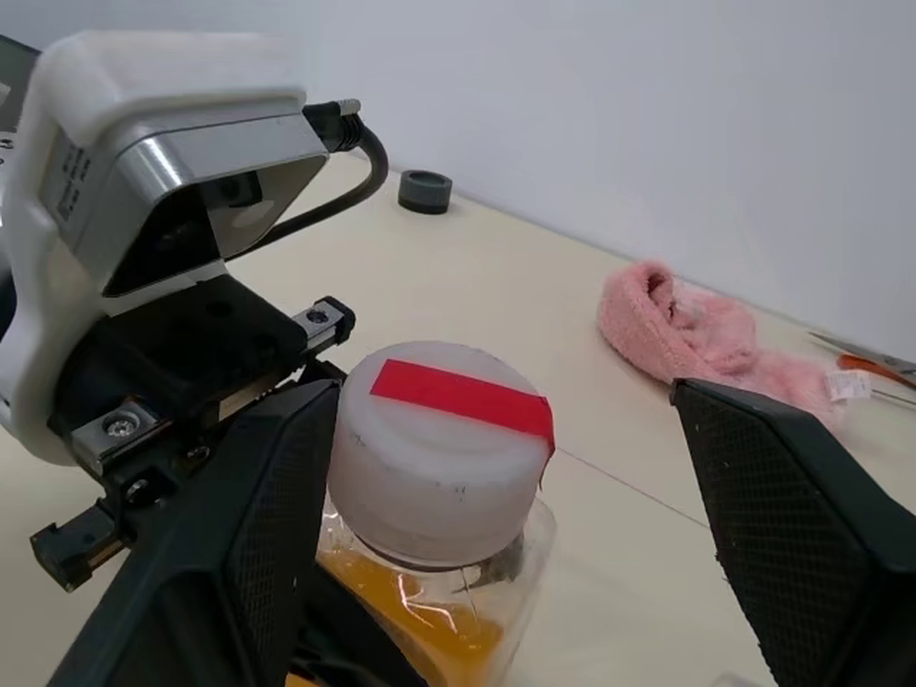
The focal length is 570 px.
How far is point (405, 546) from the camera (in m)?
0.106
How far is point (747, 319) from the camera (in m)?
0.443
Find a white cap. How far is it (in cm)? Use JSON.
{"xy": [440, 445], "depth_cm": 9.6}
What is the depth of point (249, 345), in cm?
13.5
